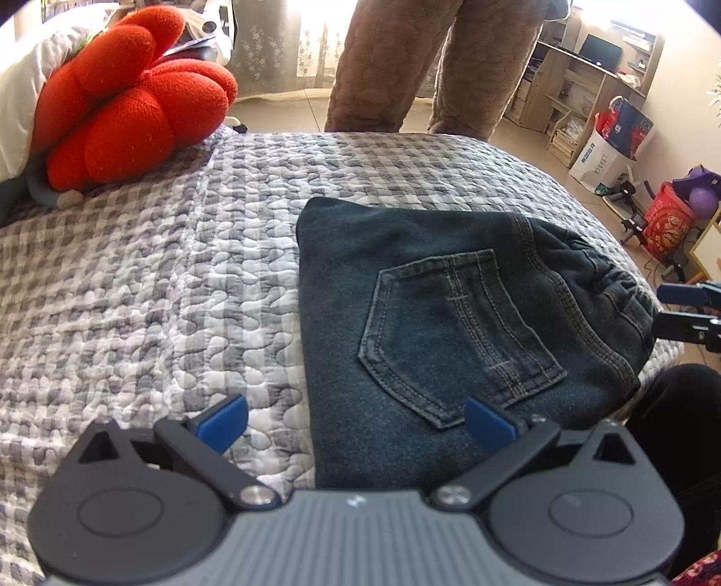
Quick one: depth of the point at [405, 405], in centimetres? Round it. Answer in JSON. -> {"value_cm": 17}
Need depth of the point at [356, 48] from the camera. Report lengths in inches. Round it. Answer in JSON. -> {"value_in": 18}
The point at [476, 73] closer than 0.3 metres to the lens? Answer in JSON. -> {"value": false}
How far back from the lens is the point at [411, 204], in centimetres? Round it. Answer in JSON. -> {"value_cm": 37}
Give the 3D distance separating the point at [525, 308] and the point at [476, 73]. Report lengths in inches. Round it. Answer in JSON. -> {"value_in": 23}
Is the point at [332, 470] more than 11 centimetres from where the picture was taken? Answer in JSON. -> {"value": true}
